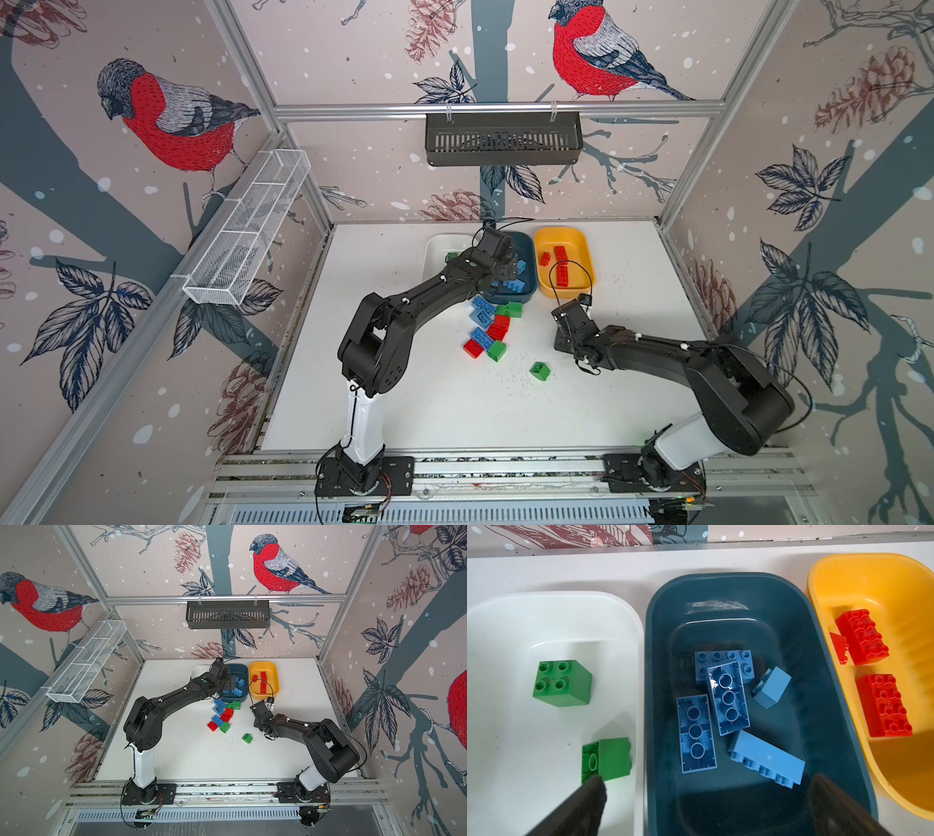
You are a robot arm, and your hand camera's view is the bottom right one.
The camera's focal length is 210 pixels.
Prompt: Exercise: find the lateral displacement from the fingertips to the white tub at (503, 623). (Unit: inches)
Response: 7.5 inches to the left

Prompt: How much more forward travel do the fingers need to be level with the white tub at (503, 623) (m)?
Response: 0.138 metres

